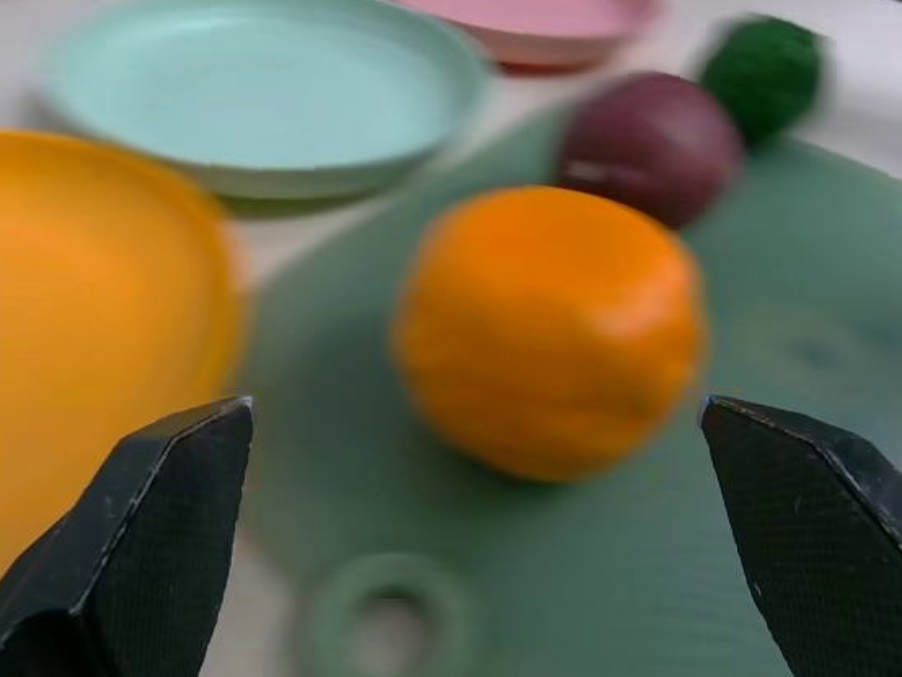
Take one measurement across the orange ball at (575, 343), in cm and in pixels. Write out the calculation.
True size ≈ 7.0 cm
Edges: (410, 273), (686, 391)
Size in pixels = √((686 − 410)² + (391 − 273)²) = 300 px
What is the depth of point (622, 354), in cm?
13.7
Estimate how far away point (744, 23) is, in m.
0.294
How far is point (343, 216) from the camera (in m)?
0.249
